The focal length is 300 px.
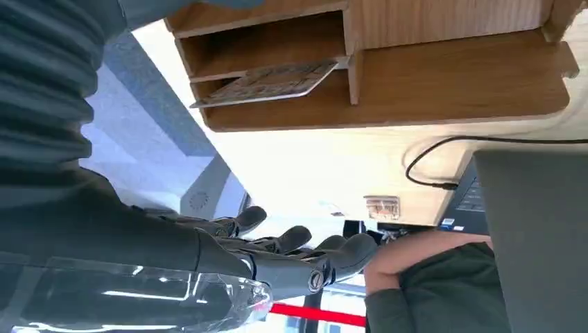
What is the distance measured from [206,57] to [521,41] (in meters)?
0.18

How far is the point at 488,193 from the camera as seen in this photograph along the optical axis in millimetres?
317

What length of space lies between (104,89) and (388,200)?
160.6cm

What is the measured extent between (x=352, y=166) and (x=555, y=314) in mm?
274

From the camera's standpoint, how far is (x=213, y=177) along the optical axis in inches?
52.98

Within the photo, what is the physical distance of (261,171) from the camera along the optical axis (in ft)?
1.70

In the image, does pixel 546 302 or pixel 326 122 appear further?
pixel 546 302

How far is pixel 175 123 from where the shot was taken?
5.595 feet

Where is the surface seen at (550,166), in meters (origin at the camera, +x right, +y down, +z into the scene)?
(0.283, -0.002, 0.328)

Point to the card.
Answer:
(266, 83)

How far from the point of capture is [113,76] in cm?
144.3

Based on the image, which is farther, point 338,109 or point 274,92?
point 338,109

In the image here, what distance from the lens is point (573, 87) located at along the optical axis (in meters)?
0.27

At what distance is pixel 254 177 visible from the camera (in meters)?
0.54

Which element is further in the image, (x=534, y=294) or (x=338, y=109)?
(x=534, y=294)

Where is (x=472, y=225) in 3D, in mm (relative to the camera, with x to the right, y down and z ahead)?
(305, 97, 510)

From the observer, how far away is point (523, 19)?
158 mm

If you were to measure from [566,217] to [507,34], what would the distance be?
22.2 cm
